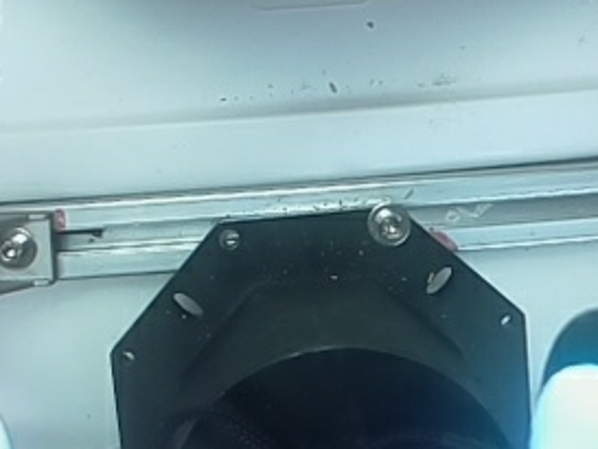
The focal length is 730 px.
- dist the surface at (x=559, y=283) to the surface at (x=412, y=171): 6.7 centimetres
- depth reading for the surface at (x=150, y=211): 26.9 centimetres
- point-to-point distance the surface at (x=496, y=152)–the surface at (x=150, y=211): 13.0 centimetres
- viewer distance to the surface at (x=559, y=283): 27.3 centimetres
- depth reading for the surface at (x=9, y=114): 26.5 centimetres
- the surface at (x=314, y=191) depth value: 26.8 centimetres
